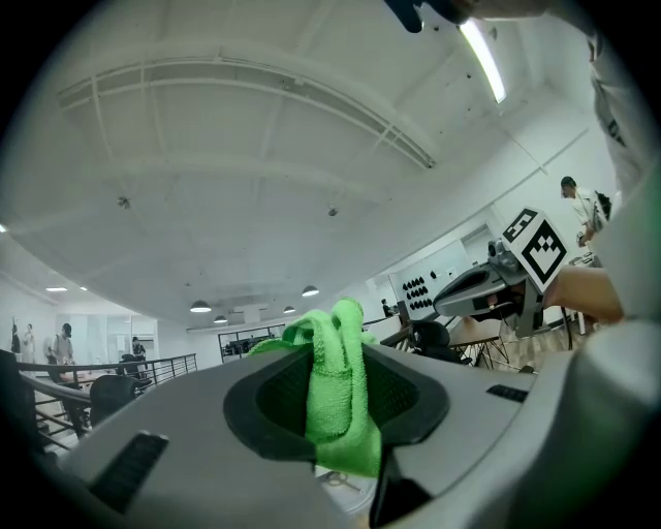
depth from camera for the spot at pixel (x=375, y=232)
Around 3.91 m.

Who is nearer to the camera, the spot at pixel (x=342, y=263) or the spot at pixel (x=323, y=231)?
The spot at pixel (x=323, y=231).

How far does the camera sit from the spot at pixel (x=332, y=228)?
Around 4.27 m.

